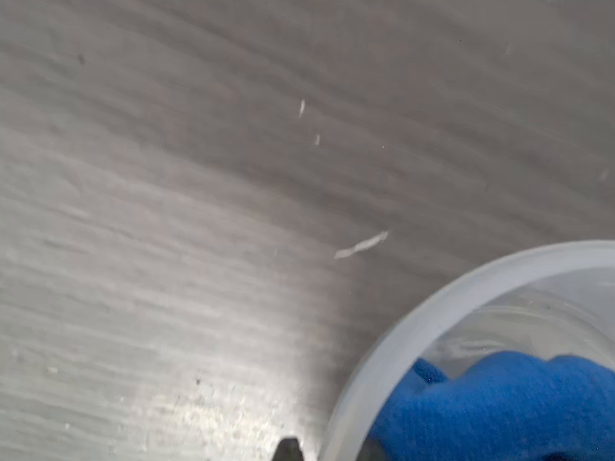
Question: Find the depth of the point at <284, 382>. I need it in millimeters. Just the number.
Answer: 177

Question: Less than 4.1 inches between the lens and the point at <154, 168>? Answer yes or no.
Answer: No

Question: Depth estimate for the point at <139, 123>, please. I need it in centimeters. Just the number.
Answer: 15.2

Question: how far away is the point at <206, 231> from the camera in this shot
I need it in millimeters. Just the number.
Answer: 162

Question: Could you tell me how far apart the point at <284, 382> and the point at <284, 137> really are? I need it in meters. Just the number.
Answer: 0.094

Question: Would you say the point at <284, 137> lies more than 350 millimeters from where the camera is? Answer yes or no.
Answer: No

